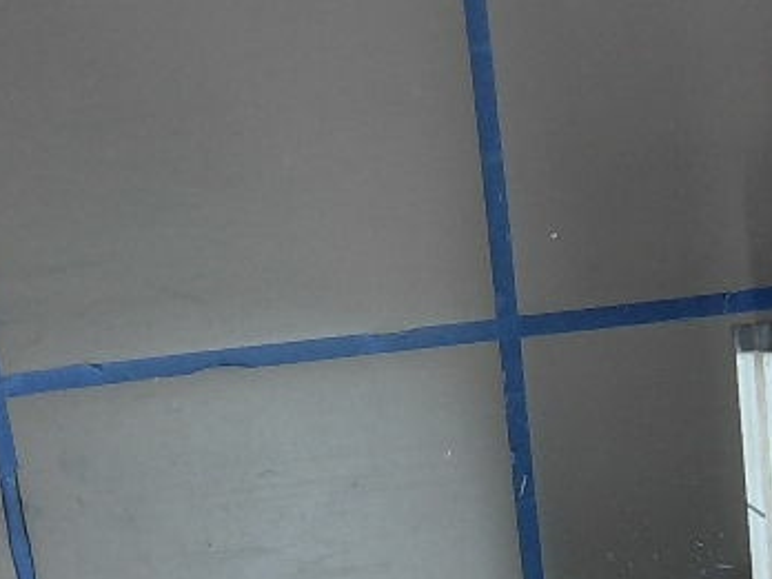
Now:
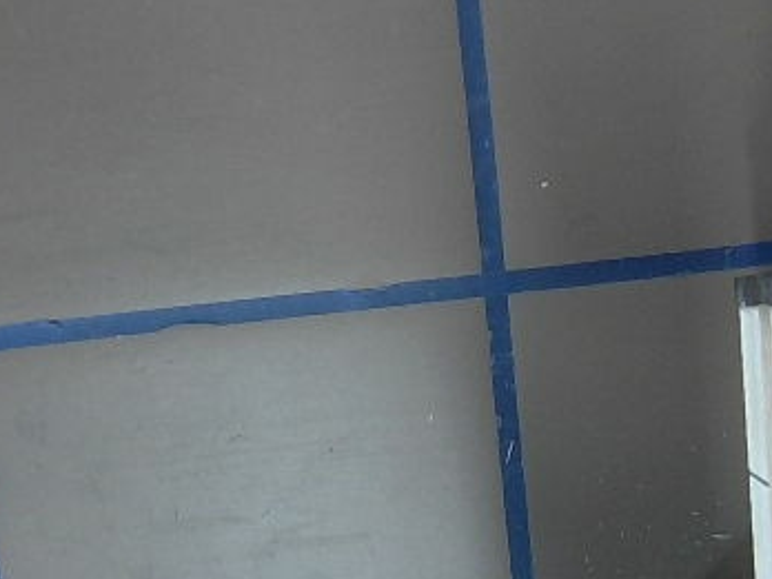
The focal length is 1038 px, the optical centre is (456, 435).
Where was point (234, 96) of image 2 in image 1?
[265, 155]
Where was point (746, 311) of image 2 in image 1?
[741, 356]
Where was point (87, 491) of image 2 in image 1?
[124, 524]
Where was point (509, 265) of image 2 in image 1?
[522, 310]
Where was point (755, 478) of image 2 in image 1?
[752, 510]
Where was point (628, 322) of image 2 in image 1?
[634, 364]
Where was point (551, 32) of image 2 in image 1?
[560, 95]
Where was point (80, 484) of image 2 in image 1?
[118, 518]
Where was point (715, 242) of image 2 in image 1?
[715, 289]
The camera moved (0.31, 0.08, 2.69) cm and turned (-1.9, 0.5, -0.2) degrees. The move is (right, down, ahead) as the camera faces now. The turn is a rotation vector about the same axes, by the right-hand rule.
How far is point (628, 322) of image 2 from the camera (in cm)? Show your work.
Same point in image 1: (634, 364)
Lens distortion: small
Without the rotation = (634, 364) rotated by (1.9, -0.5, 0.2) degrees = (625, 330)
Parallax in y = 330 − 322 = 8 px, too small to triangulate
Depth ≈ 43.8 cm
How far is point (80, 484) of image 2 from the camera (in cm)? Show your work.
Same point in image 1: (118, 518)
Lens distortion: small
Without the rotation = (118, 518) rotated by (1.9, -0.5, 0.2) degrees = (108, 482)
Parallax in x = 108 − 80 = 28 px
Pixels from centre = 108 − 456 = -348 px
Depth = (focal length × move right − pixels from centre × move ahead) / parallax = (1038 × 0.31 − (-348) × 2.69) / 28 = (321.78 − (-936.12)) / 28 = 1257.9 / 28 = 44.9 cm
